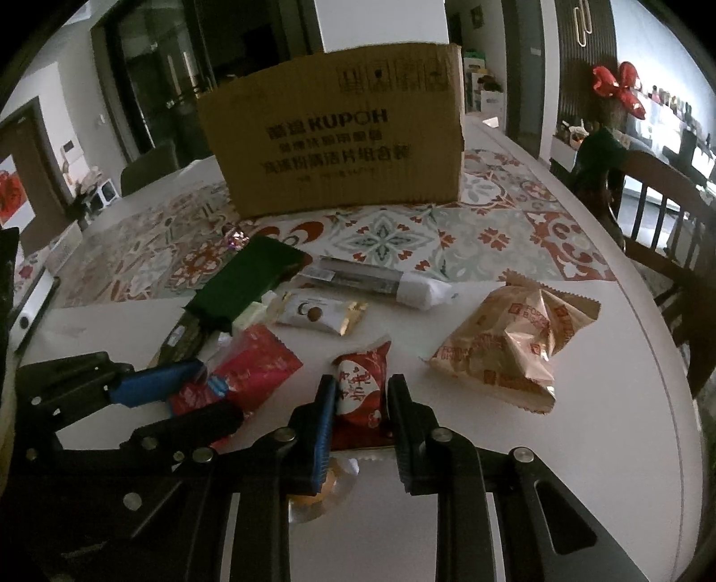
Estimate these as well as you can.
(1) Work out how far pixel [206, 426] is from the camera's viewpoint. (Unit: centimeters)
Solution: 9.3 centimeters
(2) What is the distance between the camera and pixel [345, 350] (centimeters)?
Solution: 15.3 centimeters
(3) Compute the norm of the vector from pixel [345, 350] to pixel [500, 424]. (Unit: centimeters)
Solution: 9.2 centimeters
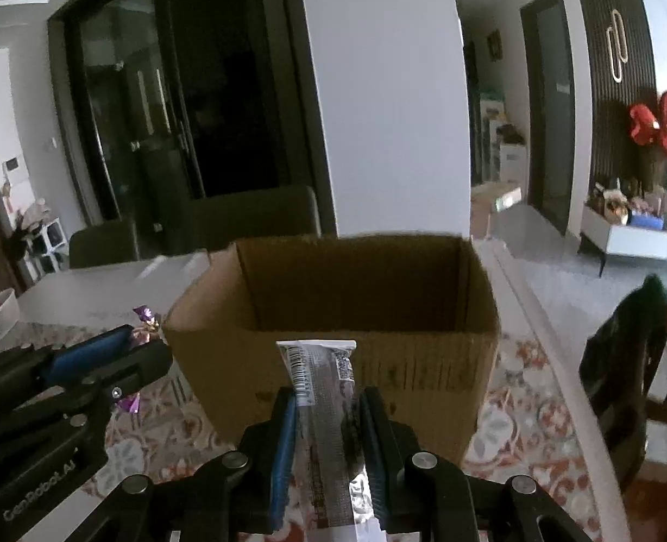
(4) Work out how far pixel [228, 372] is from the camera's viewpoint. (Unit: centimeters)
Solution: 22.3 centimeters
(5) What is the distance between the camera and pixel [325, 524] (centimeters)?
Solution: 8.1 centimeters
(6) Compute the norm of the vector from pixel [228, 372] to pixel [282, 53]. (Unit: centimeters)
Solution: 149.3 centimeters
